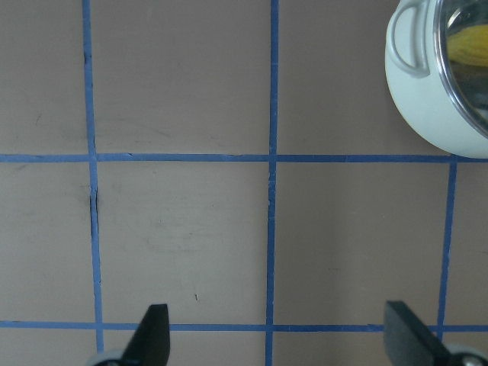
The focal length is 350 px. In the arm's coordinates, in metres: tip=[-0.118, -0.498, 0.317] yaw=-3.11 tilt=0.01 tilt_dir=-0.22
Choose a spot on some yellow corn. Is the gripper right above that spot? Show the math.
Yellow corn: pixel (467, 45)
Going straight down, the gripper lands at: (258, 203)
Error right in the picture ~ 0.218 m
Error up in the picture ~ 0.178 m
Picture right, in the arm's axes = (cos(yaw), sin(yaw)) = (cos(-3.11), sin(-3.11)) = (-1.000, -0.032)
Picture up, in the arm's axes = (-sin(yaw), cos(yaw)) = (0.032, -1.000)
Move = error right * picture right + error up * picture up = 0.218 * (-1.000, -0.032) + 0.178 * (0.032, -1.000) = (-0.212, -0.185) m
New position = tip + move = (-0.118, -0.498) + (-0.212, -0.185) = (-0.330, -0.683) m
Distance to move = sqrt((-0.212)**2 + (-0.185)**2) = 0.281 m
Lined up (within 0.02 m)? 0.281 >= 0.02, so no
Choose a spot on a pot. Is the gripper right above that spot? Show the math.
Pot: pixel (436, 55)
Going straight down, the gripper lands at: (258, 203)
Error right in the picture ~ 0.160 m
Error up in the picture ~ 0.156 m
Picture right, in the arm's axes = (cos(yaw), sin(yaw)) = (cos(-3.11), sin(-3.11)) = (-1.000, -0.032)
Picture up, in the arm's axes = (-sin(yaw), cos(yaw)) = (0.032, -1.000)
Move = error right * picture right + error up * picture up = 0.160 * (-1.000, -0.032) + 0.156 * (0.032, -1.000) = (-0.155, -0.161) m
New position = tip + move = (-0.118, -0.498) + (-0.155, -0.161) = (-0.273, -0.659) m
Distance to move = sqrt((-0.155)**2 + (-0.161)**2) = 0.223 m
Lined up (within 0.02 m)? 0.223 >= 0.02, so no
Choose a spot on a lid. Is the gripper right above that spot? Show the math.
Lid: pixel (460, 19)
Going straight down, the gripper lands at: (258, 203)
Error right in the picture ~ 0.228 m
Error up in the picture ~ 0.215 m
Picture right, in the arm's axes = (cos(yaw), sin(yaw)) = (cos(-3.11), sin(-3.11)) = (-1.000, -0.032)
Picture up, in the arm's axes = (-sin(yaw), cos(yaw)) = (0.032, -1.000)
Move = error right * picture right + error up * picture up = 0.228 * (-1.000, -0.032) + 0.215 * (0.032, -1.000) = (-0.221, -0.222) m
New position = tip + move = (-0.118, -0.498) + (-0.221, -0.222) = (-0.339, -0.720) m
Distance to move = sqrt((-0.221)**2 + (-0.222)**2) = 0.313 m
Lined up (within 0.02 m)? 0.313 >= 0.02, so no
